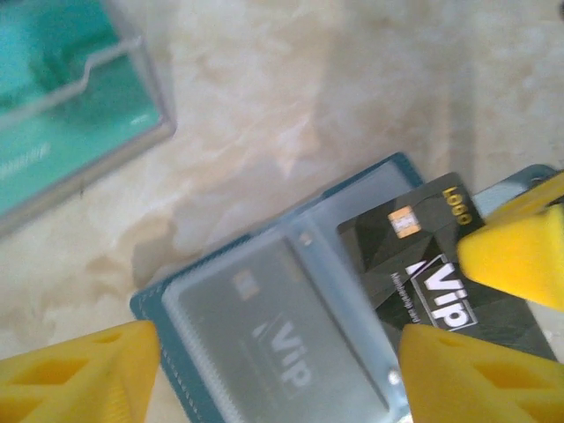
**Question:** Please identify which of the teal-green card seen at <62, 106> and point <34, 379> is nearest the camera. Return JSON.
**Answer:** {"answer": "point <34, 379>"}

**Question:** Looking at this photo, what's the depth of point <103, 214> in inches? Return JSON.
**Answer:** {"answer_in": 6.0}

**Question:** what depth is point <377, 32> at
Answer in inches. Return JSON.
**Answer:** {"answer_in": 9.1}

